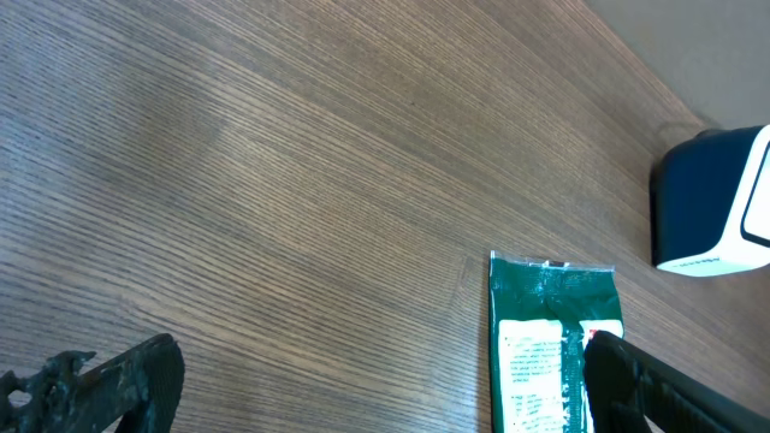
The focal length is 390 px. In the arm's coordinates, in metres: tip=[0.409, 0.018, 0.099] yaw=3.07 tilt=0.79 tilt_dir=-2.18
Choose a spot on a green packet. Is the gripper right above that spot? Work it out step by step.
Green packet: at (555, 302)
Spot straight below the gripper: (279, 324)
Error right in the picture ≈ 0.194 m
Error up in the picture ≈ 0.010 m
Picture right, in the arm's axes = (cos(yaw), sin(yaw)) = (cos(3.07), sin(3.07)) = (-0.997, 0.072)
Picture up, in the arm's axes = (-sin(yaw), cos(yaw)) = (-0.072, -0.997)
Move = error right × picture right + error up × picture up = 0.194 × (-0.997, 0.072) + 0.010 × (-0.072, -0.997) = (-0.194, 0.004) m
Target = tip + move = (0.409, 0.018) + (-0.194, 0.004) = (0.215, 0.022) m
Length of the move = √((-0.194)² + 0.004²) = 0.194 m
Lined up (within 0.02 m)? 0.194 ≥ 0.02, so no
